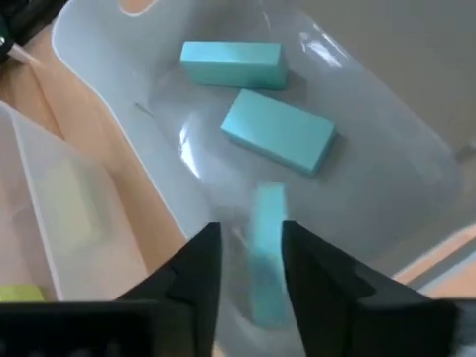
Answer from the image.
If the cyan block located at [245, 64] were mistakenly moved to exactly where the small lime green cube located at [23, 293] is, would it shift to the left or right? Left
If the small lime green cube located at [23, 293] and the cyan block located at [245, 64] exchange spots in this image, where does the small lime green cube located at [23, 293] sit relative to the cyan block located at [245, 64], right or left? Right
